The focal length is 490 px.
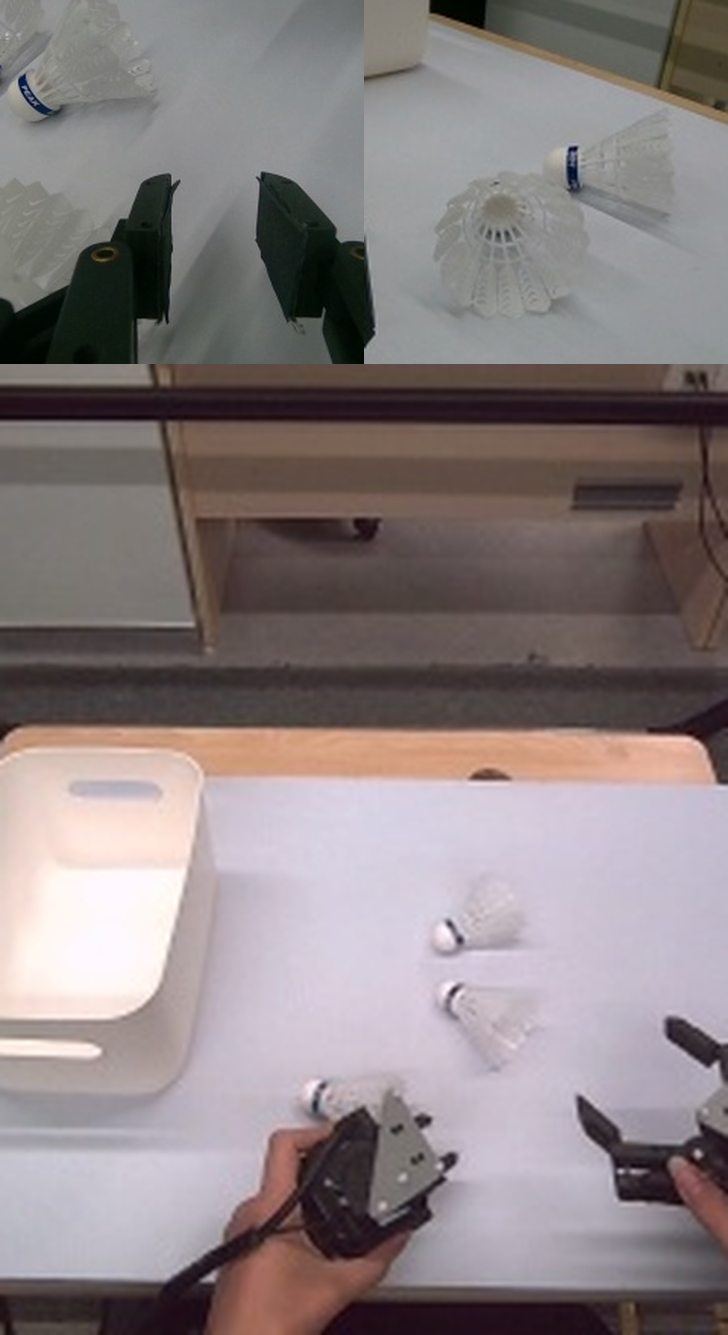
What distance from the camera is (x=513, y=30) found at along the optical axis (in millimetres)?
1853

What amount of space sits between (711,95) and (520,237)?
143.6 centimetres

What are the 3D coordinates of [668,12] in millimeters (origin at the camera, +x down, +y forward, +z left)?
(-501, 1473, -364)

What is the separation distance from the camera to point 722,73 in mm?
1477

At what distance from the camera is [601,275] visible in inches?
9.51

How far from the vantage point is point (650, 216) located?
0.295 metres

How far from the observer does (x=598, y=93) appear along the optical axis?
478 mm

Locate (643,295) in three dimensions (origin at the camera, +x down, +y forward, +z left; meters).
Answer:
(0.055, 0.232, -0.047)

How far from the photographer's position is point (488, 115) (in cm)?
39.9

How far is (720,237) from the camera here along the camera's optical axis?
28.4cm

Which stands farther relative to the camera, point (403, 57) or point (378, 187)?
point (403, 57)

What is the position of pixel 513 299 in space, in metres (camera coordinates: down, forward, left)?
(0.053, 0.217, 0.014)

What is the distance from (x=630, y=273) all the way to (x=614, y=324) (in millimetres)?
39

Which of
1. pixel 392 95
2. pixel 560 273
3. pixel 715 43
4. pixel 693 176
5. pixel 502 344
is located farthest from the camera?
pixel 715 43

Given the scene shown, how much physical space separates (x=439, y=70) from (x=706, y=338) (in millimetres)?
362

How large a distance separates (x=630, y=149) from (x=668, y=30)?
1330 mm

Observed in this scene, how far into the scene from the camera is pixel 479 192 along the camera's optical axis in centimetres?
20.7

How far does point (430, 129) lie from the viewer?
1.192ft

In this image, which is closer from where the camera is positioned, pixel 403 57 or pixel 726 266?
pixel 726 266

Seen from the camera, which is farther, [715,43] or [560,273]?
[715,43]

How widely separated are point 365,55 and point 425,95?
0.059m

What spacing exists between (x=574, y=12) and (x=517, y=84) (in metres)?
1.295

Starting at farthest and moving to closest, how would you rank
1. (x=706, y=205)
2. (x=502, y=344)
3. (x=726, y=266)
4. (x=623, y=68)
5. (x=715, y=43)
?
(x=623, y=68) > (x=715, y=43) > (x=706, y=205) > (x=726, y=266) > (x=502, y=344)
